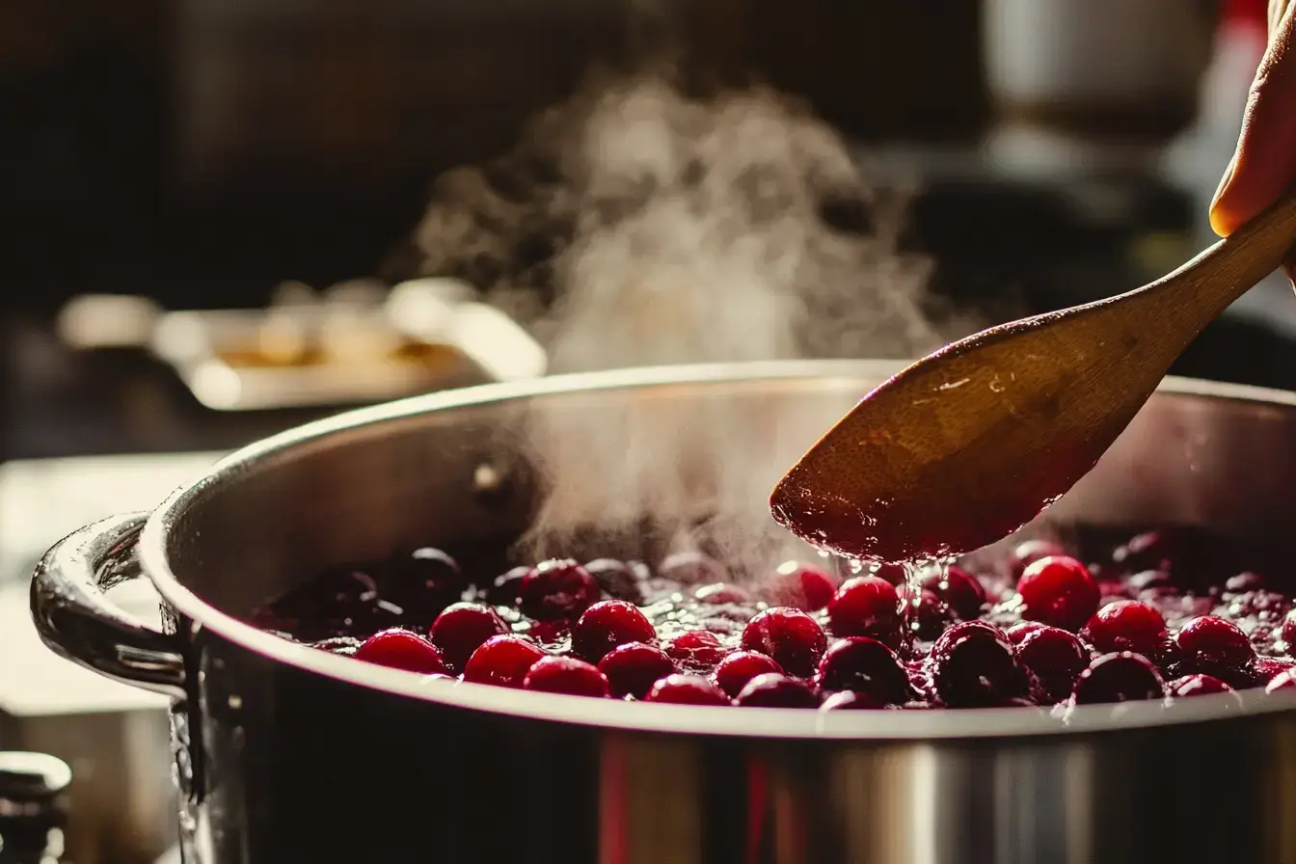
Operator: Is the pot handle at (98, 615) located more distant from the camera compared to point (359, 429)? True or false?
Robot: false
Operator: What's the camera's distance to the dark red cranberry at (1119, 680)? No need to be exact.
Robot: approx. 18 inches
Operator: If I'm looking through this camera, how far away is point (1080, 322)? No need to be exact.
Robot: approx. 21 inches
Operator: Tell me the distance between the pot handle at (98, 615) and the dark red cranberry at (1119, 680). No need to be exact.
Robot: approx. 8 inches
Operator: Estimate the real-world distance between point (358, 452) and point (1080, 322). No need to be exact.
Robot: approx. 8 inches
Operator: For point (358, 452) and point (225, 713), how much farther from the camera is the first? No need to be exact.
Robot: approx. 7 inches
